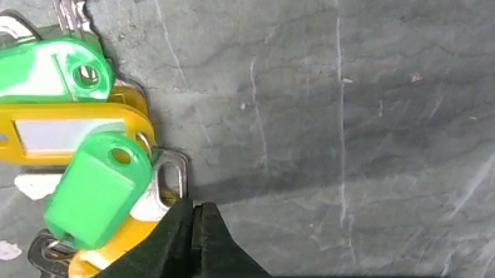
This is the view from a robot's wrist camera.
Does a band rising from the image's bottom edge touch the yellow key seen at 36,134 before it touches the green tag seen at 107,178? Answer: No.
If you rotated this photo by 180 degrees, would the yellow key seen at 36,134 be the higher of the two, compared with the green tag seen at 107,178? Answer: No.
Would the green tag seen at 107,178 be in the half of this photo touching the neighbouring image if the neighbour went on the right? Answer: No.
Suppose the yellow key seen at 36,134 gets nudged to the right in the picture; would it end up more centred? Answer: Yes.
